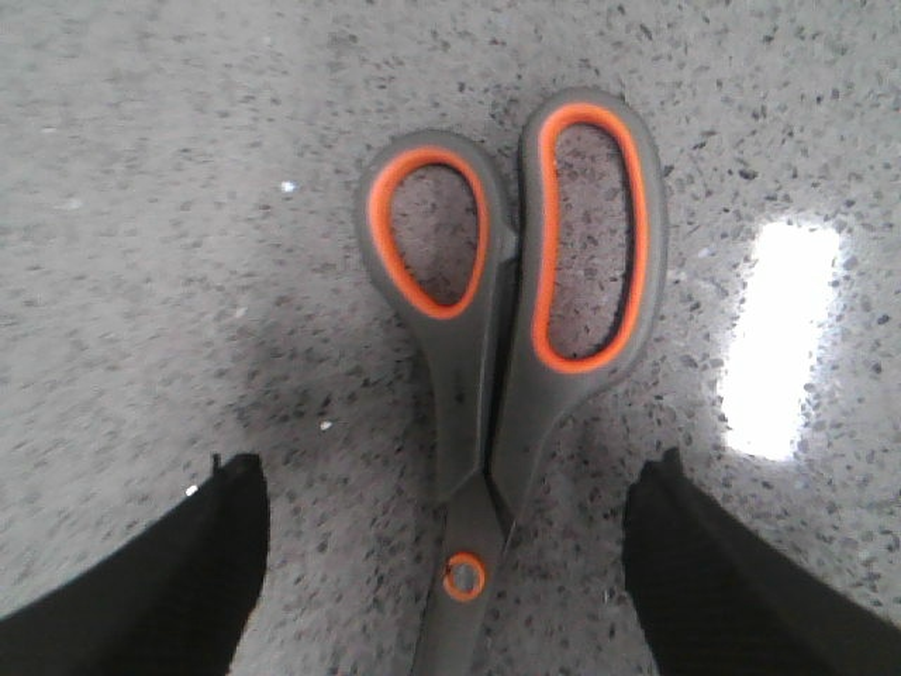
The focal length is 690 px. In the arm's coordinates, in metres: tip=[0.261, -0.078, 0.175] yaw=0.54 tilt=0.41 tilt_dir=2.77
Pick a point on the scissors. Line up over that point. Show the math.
Scissors: pixel (501, 383)
Where the gripper would land: (501, 440)
Gap right in the image ≈ -0.001 m
Gap up in the image ≈ 0.014 m
Image right, in the arm's axes = (cos(yaw), sin(yaw)) = (cos(0.54), sin(0.54)) = (0.858, 0.514)
Image up, in the arm's axes = (-sin(yaw), cos(yaw)) = (-0.514, 0.858)
Move = gap right × image right + gap up × image up = -0.001 × (0.858, 0.514) + 0.014 × (-0.514, 0.858) = (-0.008, 0.011) m
Target = tip + move = (0.261, -0.078) + (-0.008, 0.011) = (0.253, -0.067) m
Distance to move = √((-0.008)² + 0.011²) = 0.014 m
Lined up before moving (within 0.02 m)? 0.014 < 0.02, so yes
